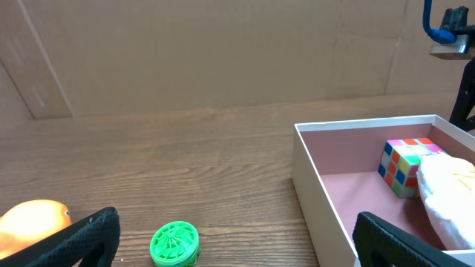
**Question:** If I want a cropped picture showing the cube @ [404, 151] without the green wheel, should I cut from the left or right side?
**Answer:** Left.

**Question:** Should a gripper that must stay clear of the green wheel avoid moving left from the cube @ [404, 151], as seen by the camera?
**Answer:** Yes.

